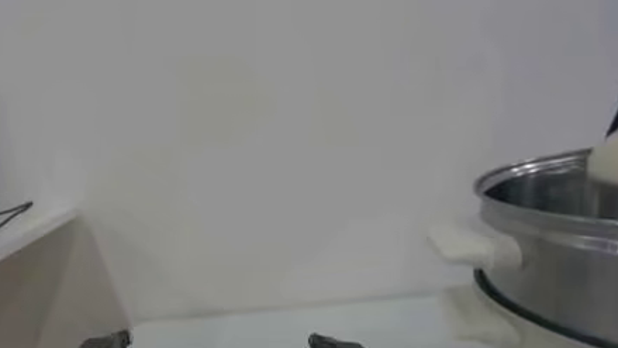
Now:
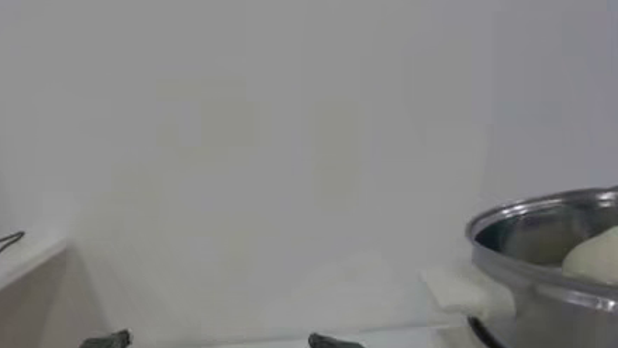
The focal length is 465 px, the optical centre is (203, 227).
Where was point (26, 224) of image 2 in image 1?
[34, 195]
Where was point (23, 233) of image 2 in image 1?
[31, 203]
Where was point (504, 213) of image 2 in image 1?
[514, 171]
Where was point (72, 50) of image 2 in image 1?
[78, 17]
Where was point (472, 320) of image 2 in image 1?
[477, 273]
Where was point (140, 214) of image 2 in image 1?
[147, 184]
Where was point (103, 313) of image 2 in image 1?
[112, 282]
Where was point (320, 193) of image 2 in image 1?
[328, 161]
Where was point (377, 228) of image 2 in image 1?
[386, 196]
